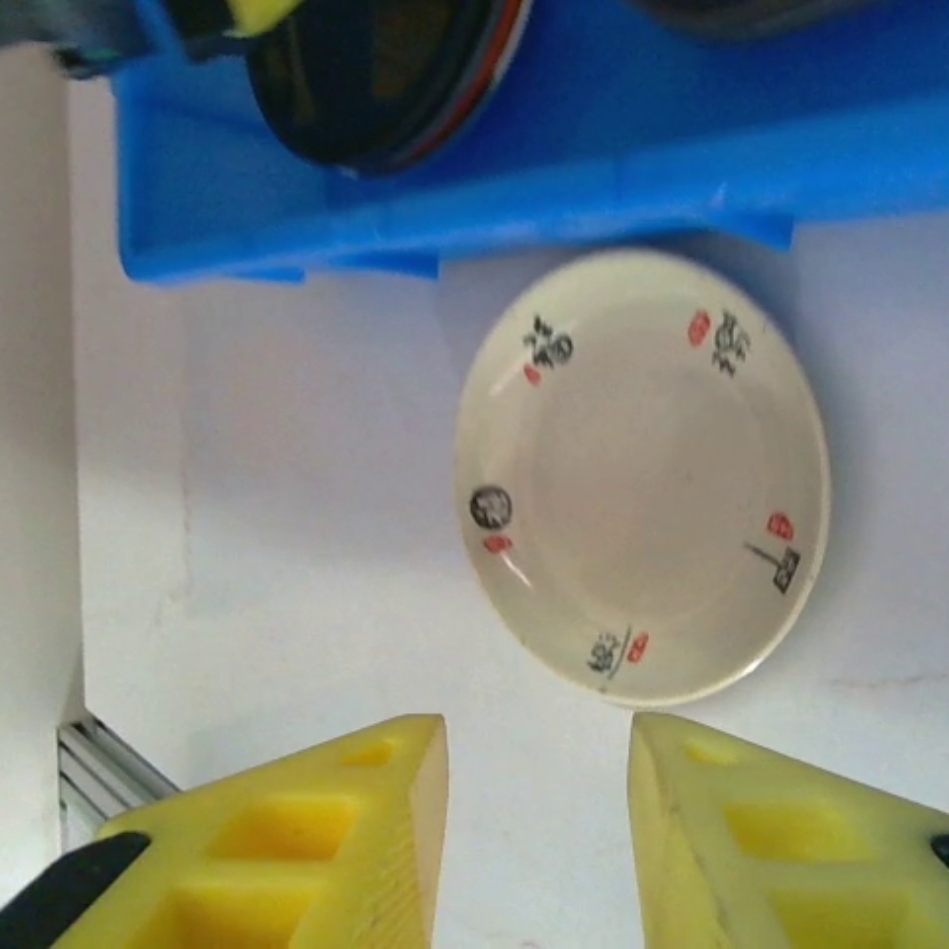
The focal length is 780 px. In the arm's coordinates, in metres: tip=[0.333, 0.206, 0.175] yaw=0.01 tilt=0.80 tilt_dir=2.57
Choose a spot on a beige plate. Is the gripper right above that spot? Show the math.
Beige plate: at (643, 473)
Spot straight below the gripper: (913, 571)
Gap right in the picture ≈ -0.087 m
Gap up in the picture ≈ 0.023 m
Picture right, in the arm's axes = (cos(yaw), sin(yaw)) = (cos(0.01), sin(0.01)) = (1.000, 0.010)
Picture up, in the arm's axes = (-sin(yaw), cos(yaw)) = (-0.010, 1.000)
Move = gap right * picture right + gap up * picture up = -0.087 * (1.000, 0.010) + 0.023 * (-0.010, 1.000) = (-0.087, 0.022) m
New position = tip + move = (0.333, 0.206) + (-0.087, 0.022) = (0.246, 0.228) m
Length of the move = sqrt((-0.087)^2 + 0.022^2) = 0.090 m
Lined up (within 0.02 m)? 0.090 >= 0.02, so no
